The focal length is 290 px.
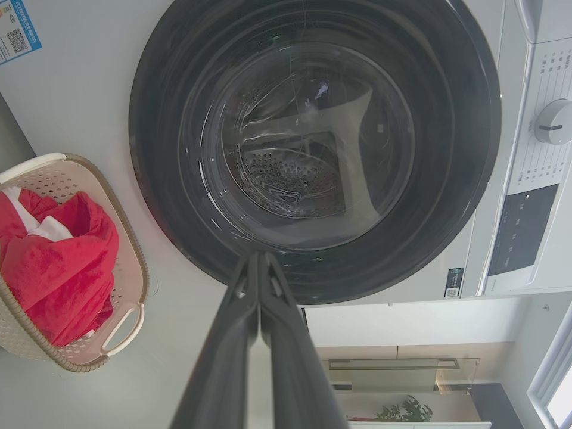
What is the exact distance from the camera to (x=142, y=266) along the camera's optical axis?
1.695ft

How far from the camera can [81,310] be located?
0.385 meters

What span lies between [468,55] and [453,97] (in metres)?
0.047

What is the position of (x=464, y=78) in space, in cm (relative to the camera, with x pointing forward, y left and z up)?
(36.2, -20.7, 15.9)

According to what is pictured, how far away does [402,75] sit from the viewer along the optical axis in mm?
403

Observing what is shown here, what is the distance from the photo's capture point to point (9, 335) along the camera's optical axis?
12.52 inches

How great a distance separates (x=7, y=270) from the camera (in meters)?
0.307

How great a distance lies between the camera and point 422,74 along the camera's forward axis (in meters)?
0.385

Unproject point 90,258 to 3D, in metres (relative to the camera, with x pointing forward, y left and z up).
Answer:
(0.387, 0.281, -0.064)

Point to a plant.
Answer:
(404, 410)

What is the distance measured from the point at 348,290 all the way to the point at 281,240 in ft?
0.466

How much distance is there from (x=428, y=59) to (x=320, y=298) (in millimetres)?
367

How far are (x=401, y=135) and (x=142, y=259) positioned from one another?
19.08 inches

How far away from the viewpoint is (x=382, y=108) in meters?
0.440

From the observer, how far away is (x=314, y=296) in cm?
49.5
